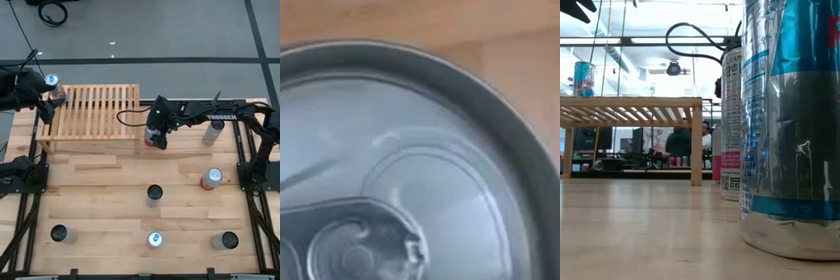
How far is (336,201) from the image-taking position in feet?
0.250

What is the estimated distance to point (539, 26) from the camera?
214 mm

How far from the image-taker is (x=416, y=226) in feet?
0.258

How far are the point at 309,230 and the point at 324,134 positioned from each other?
0.044ft

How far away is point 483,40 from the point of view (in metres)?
0.209

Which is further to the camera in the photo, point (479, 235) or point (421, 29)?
point (421, 29)

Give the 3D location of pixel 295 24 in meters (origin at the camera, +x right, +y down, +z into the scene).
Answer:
(-0.041, -0.038, 0.190)

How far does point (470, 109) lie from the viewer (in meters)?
0.085

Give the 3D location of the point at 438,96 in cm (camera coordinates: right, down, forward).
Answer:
(0.2, -0.6, 8.5)

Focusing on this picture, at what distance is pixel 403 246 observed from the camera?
7.8 cm

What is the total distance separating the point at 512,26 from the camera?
8.33 inches

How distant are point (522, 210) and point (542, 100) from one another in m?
0.133

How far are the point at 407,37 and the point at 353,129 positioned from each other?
12.3cm

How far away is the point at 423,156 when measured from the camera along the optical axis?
0.267 feet

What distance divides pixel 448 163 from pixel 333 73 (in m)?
0.020

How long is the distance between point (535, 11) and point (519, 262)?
0.148 metres

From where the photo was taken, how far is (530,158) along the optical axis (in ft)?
0.277

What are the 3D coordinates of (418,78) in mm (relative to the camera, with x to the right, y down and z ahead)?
(-1, -9, 85)
